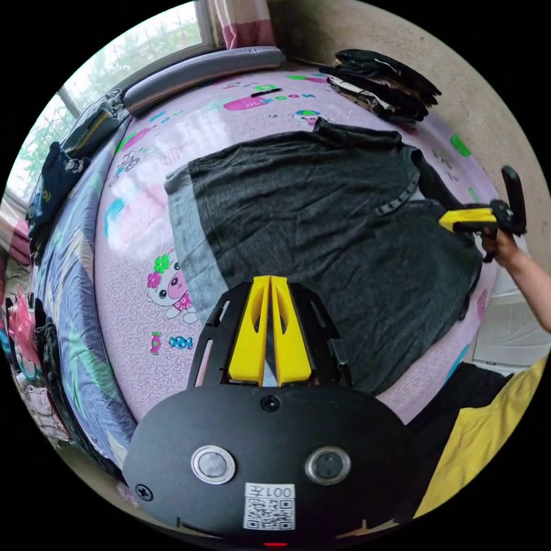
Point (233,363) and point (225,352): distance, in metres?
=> Approximately 0.007 m.
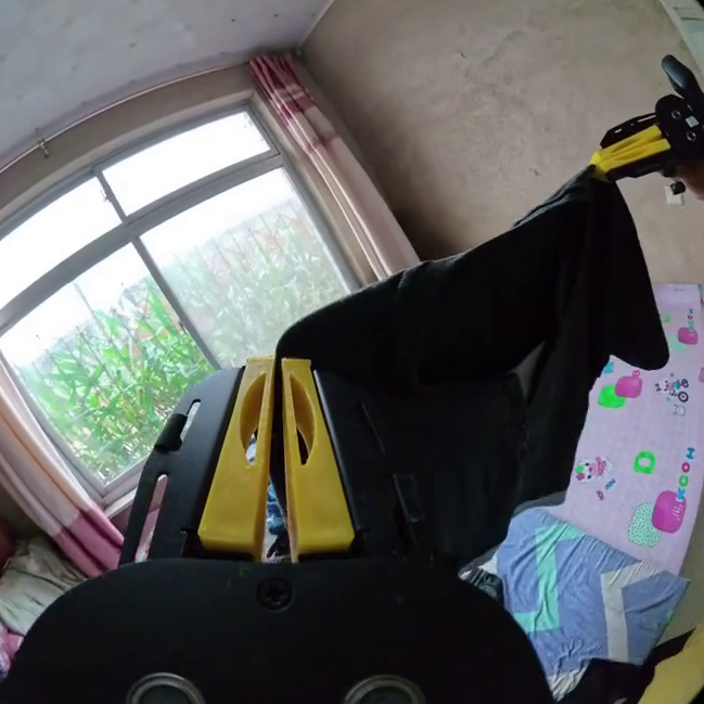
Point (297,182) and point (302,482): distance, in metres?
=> Approximately 2.316 m.
